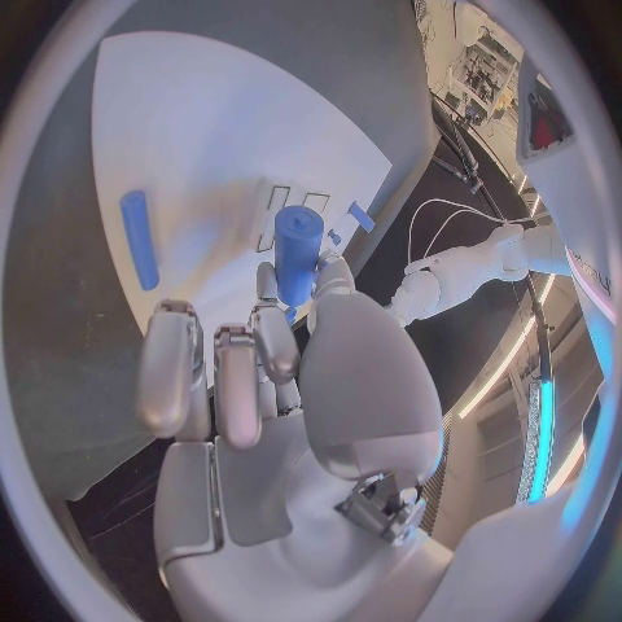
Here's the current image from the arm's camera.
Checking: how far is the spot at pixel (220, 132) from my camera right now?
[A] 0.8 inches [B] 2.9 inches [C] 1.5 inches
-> [B] 2.9 inches
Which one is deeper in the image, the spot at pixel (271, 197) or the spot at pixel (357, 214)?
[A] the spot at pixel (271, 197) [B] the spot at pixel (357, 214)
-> [B] the spot at pixel (357, 214)
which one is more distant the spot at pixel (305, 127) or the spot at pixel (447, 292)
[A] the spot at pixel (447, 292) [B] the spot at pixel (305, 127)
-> [A] the spot at pixel (447, 292)
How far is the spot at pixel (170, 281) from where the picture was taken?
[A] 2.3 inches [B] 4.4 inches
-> [B] 4.4 inches
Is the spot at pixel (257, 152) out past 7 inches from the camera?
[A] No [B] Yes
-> [A] No
